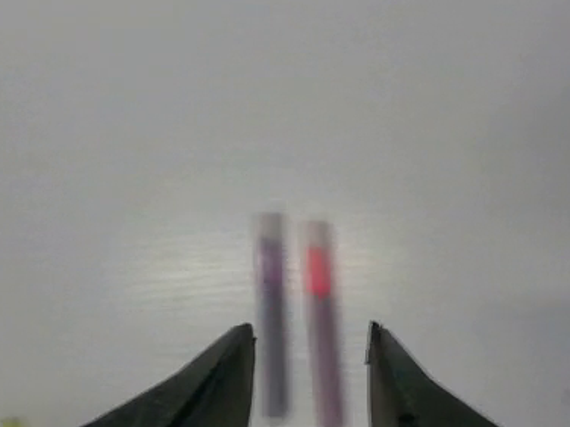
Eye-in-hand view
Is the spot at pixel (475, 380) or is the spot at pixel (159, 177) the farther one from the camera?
The spot at pixel (159, 177).
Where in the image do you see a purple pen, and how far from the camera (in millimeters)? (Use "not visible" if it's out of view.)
(272, 309), 350 millimetres
